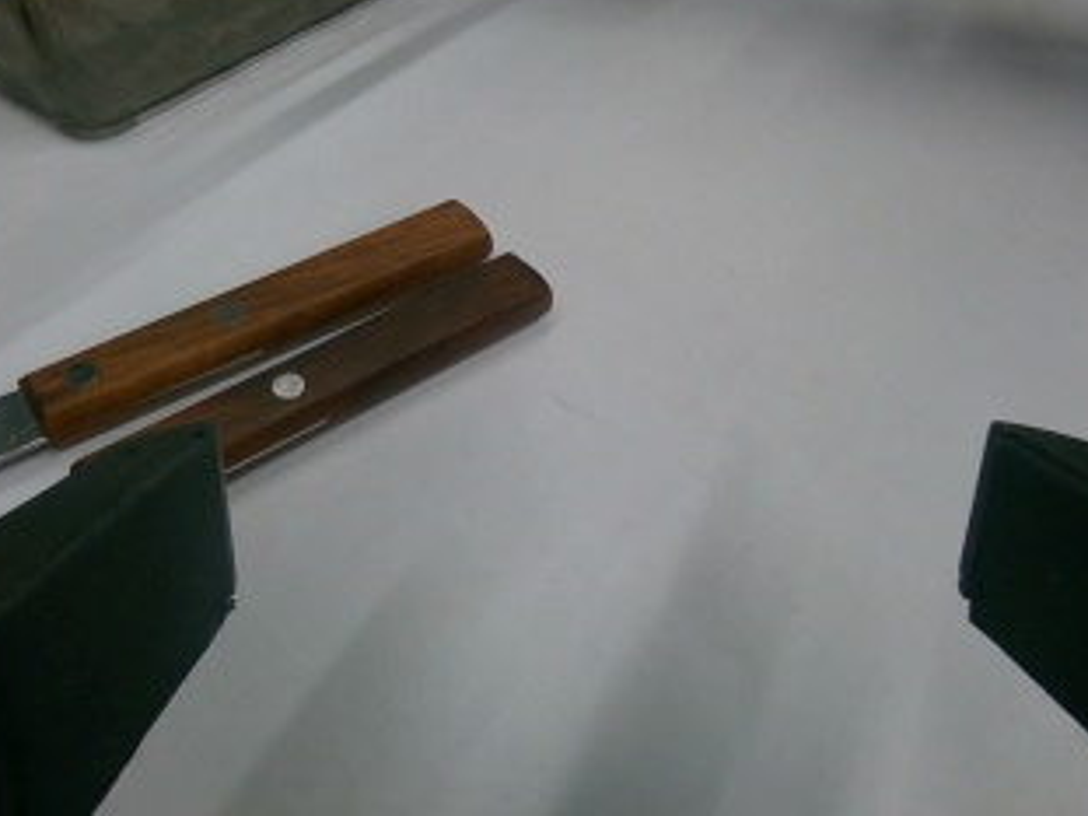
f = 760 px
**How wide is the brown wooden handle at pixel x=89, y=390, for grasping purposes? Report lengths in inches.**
0.6 in

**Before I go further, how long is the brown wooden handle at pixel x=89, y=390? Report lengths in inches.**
3.8 in

